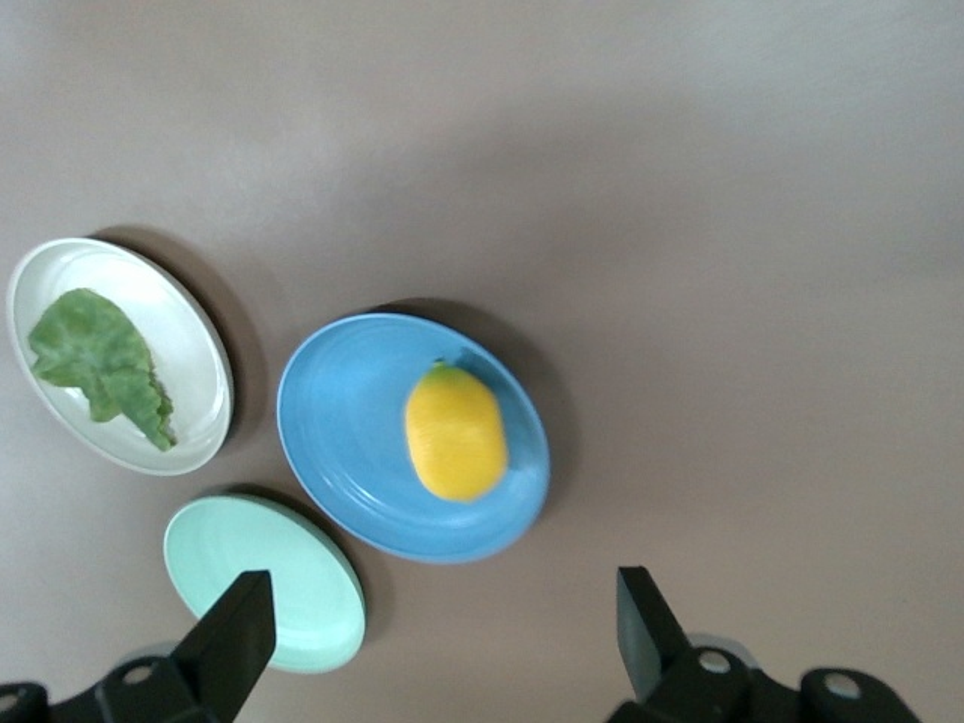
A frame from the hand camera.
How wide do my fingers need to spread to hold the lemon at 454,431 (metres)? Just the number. 0.058
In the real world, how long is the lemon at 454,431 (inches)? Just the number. 3.4
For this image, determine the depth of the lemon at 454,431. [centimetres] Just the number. 33.5
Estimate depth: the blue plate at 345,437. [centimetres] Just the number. 43.3
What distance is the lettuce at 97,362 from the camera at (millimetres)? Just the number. 456
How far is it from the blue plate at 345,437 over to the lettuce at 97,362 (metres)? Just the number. 0.212
